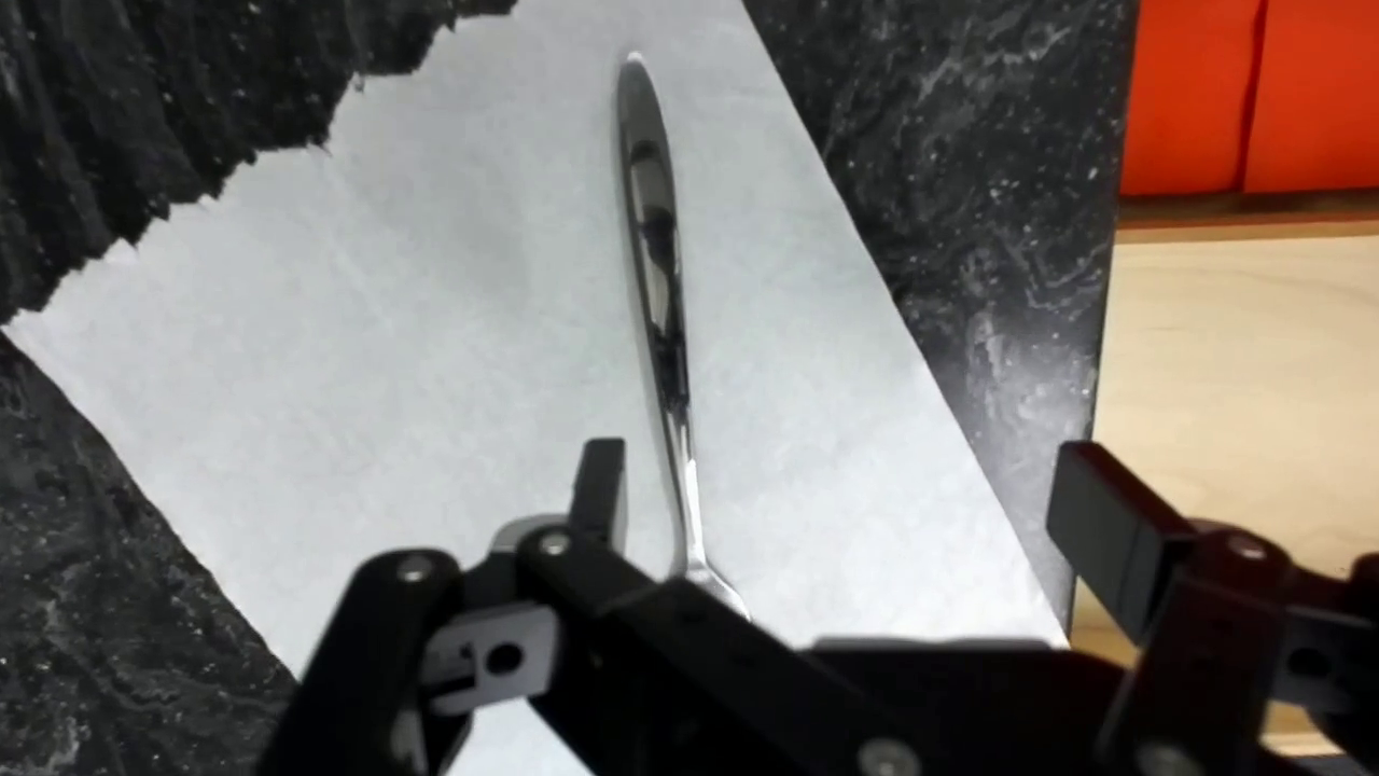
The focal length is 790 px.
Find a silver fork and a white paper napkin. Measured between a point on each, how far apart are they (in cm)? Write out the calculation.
Silver fork: pixel (649, 184), depth ~ 19.0 cm
White paper napkin: pixel (347, 359), depth ~ 20.0 cm
Difference across the image ~ 8.7 cm
Depth difference = 20.0 - 19.0 = 1.0 cm
Distance = sqrt(difference across the image**2 + depth difference**2) = sqrt(8.7**2 + 1.0**2) = 8.8 cm
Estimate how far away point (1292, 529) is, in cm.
38.9
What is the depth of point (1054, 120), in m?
0.19
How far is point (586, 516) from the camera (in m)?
0.12
